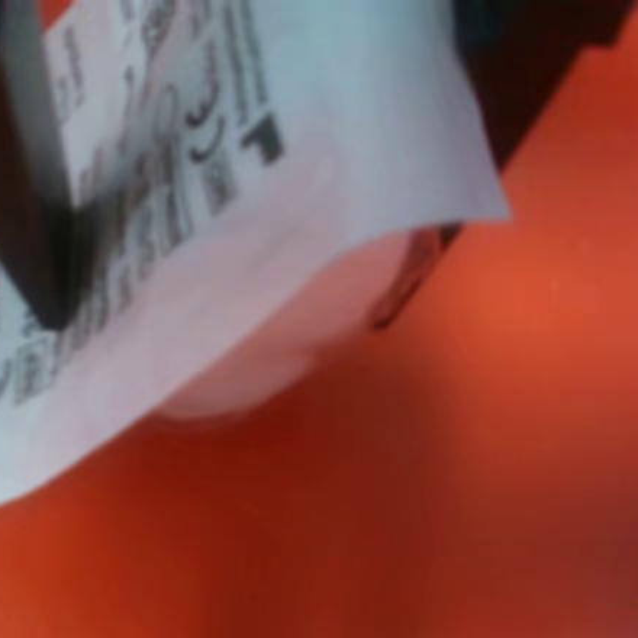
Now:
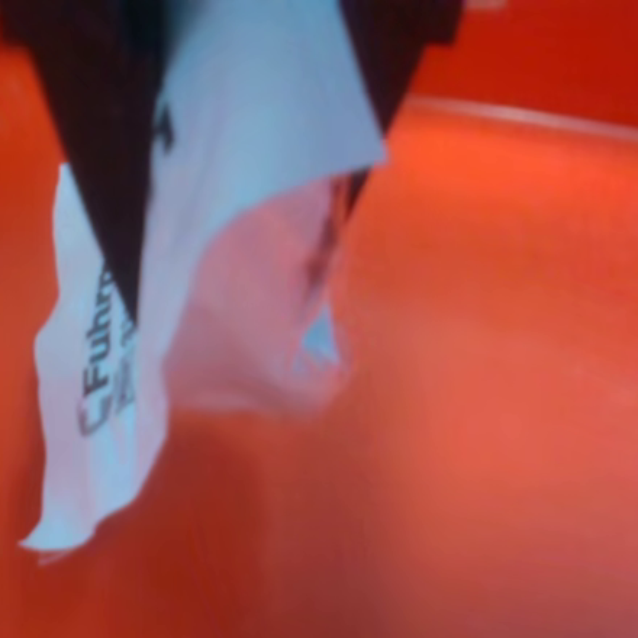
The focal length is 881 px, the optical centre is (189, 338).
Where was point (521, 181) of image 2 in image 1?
out of view
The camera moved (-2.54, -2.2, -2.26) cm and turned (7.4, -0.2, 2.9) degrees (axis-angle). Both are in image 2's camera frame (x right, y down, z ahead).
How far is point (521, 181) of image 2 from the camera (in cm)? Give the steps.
Same point in image 1: out of view, so can't triangulate
Depth ≈ 20.6 cm
